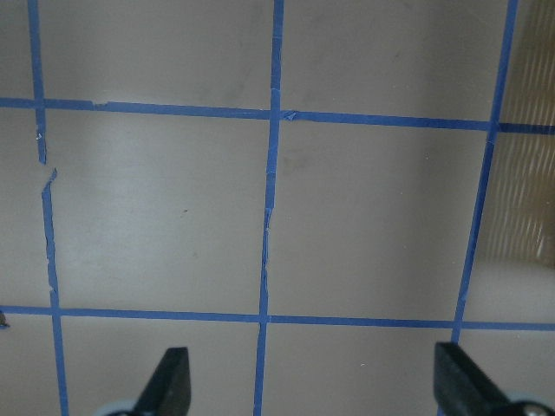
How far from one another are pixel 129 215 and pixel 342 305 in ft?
0.886

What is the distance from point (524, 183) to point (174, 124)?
39.5 centimetres

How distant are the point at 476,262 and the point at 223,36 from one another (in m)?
0.382

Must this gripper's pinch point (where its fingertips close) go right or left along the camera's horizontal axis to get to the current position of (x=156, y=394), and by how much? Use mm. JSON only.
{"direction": "left", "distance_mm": 46}

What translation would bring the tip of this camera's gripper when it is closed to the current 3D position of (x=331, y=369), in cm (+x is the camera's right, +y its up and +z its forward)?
(5.1, -14.7, 34.5)

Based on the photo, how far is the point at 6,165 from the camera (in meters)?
0.433

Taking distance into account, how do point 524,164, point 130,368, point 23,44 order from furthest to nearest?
point 130,368
point 524,164
point 23,44

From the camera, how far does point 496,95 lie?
16.90 inches

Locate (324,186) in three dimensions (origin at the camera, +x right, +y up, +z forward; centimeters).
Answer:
(4.7, 2.1, 44.8)

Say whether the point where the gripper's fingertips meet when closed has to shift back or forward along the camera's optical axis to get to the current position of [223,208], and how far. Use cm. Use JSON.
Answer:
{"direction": "forward", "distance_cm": 29.1}

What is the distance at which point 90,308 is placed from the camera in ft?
1.562

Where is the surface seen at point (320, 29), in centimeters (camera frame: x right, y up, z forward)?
(3.8, 18.0, 40.8)

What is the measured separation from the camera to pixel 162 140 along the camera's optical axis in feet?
1.413

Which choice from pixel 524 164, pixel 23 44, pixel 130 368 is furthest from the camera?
pixel 130 368

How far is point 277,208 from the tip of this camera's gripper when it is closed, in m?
0.299

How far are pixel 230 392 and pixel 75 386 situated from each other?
0.195m

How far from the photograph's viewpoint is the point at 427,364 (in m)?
0.507

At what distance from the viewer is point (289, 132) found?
1.418 ft

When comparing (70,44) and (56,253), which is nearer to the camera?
(70,44)

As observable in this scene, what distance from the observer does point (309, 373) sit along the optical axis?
0.505 metres

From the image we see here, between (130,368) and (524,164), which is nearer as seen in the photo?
(524,164)

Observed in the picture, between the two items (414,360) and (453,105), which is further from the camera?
(414,360)

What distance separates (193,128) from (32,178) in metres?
0.186

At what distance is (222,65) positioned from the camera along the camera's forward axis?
414 mm

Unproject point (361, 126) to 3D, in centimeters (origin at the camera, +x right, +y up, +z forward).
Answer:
(8.5, 8.5, 43.3)

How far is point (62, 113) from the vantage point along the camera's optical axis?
0.421 metres

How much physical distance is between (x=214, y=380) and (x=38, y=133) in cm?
35.4
